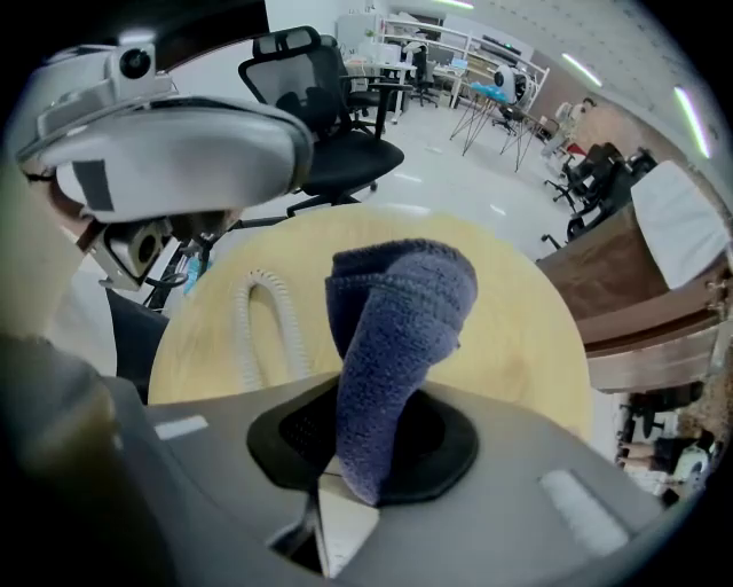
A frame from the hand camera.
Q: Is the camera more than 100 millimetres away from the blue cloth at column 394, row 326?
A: no
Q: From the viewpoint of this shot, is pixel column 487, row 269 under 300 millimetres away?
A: yes
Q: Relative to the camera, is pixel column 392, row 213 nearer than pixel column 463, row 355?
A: no
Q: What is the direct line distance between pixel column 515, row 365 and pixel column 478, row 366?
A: 49 millimetres
